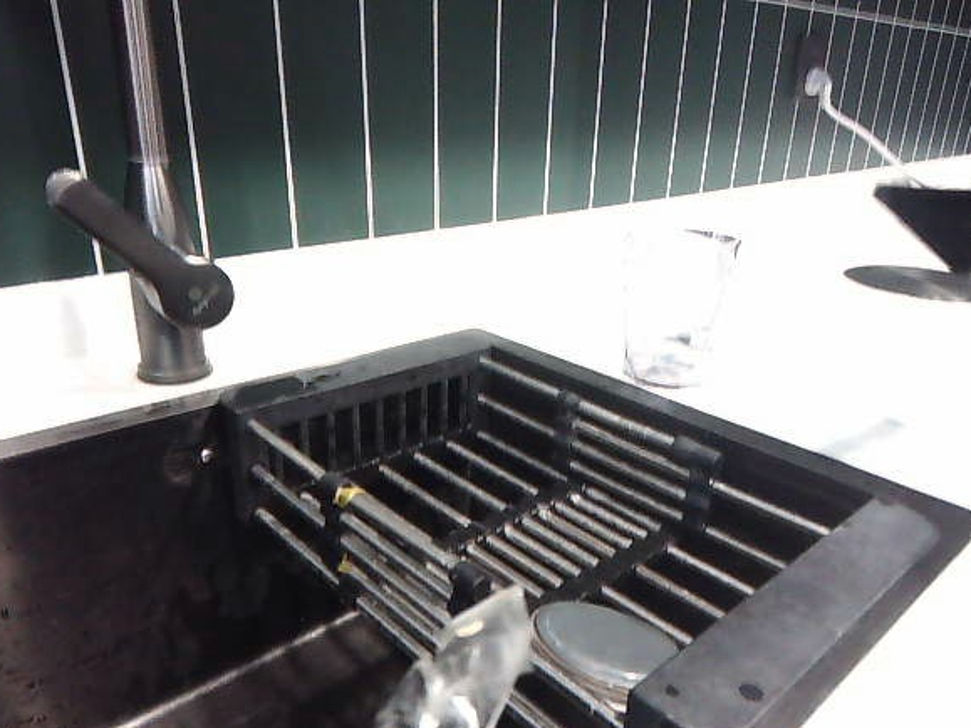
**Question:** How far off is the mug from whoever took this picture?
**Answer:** 20.3 inches.

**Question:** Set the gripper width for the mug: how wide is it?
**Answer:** 2.6 inches.

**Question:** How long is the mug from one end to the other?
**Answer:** 4.4 inches.

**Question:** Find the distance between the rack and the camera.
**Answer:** 20.3 inches.

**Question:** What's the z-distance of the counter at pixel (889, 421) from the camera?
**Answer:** 19.9 inches.

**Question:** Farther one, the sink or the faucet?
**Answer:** The faucet.

